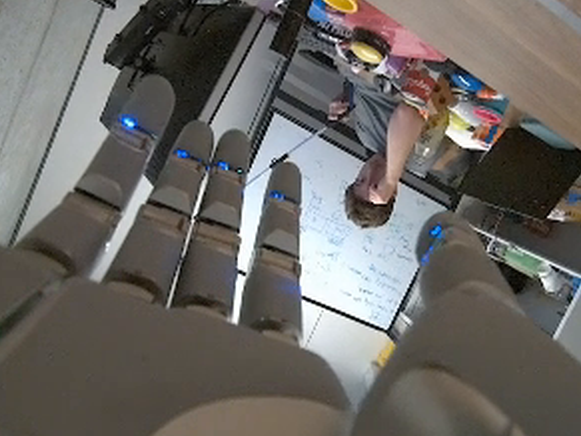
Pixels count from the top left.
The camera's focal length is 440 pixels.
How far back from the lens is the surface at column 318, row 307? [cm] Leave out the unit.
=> 257
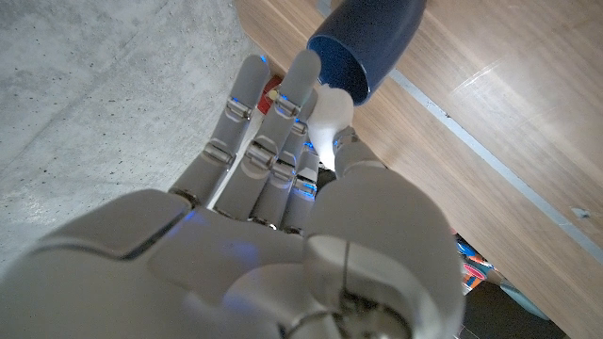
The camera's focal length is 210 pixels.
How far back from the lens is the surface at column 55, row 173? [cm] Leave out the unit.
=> 41
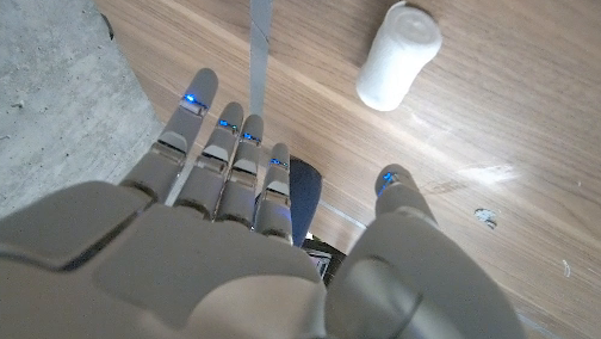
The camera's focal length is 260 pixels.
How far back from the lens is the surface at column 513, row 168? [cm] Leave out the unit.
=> 22
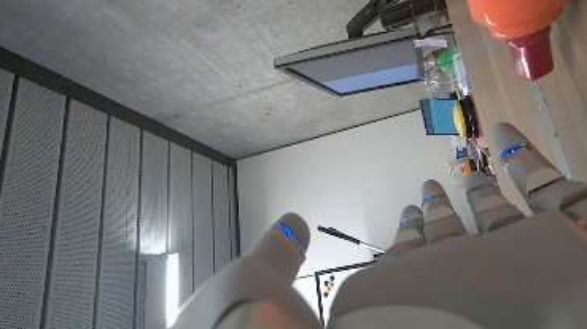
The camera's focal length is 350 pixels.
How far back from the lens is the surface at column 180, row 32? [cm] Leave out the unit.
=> 151
